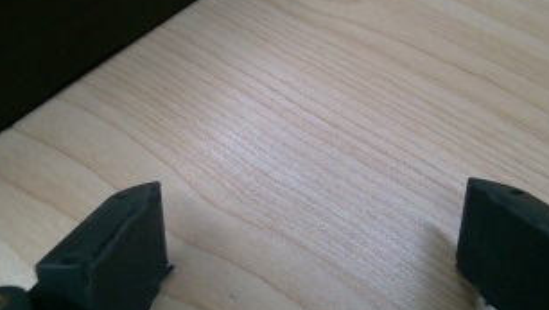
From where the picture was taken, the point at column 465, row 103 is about 5.1 in away.
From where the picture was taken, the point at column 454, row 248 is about 4.0 in away.
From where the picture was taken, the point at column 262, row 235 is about 4.1 in away.
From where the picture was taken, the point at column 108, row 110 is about 5.1 in away.
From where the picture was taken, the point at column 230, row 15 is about 6.0 in away.
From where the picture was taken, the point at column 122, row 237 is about 2.7 in away.
